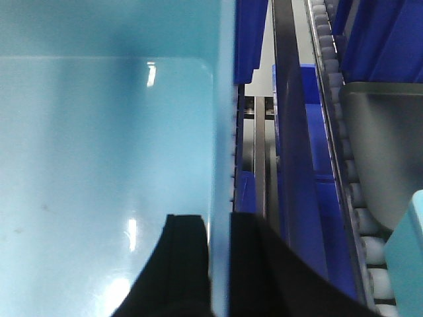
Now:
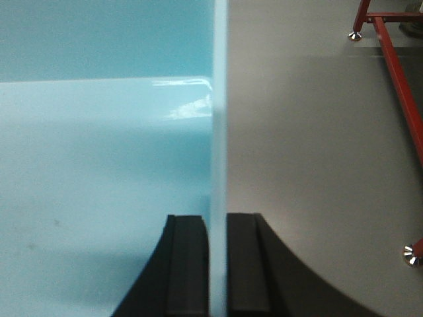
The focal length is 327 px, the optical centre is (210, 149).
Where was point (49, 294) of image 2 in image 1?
out of view
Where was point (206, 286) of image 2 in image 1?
on the gripper
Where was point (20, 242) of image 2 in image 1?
out of view
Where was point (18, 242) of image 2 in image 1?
out of view
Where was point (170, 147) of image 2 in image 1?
[118, 182]
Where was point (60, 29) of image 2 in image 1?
out of view
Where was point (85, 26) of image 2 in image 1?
out of view
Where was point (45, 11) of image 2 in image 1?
out of view
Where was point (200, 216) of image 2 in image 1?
on the gripper
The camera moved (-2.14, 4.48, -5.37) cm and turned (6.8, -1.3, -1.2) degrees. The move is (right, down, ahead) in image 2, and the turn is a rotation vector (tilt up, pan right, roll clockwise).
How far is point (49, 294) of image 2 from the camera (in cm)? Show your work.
In image 1: out of view, so can't triangulate
Depth by eye ~ 21.6 cm
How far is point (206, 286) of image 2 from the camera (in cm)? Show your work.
In image 1: it moves with the camera, so can't triangulate
Depth by eye ~ 8.7 cm
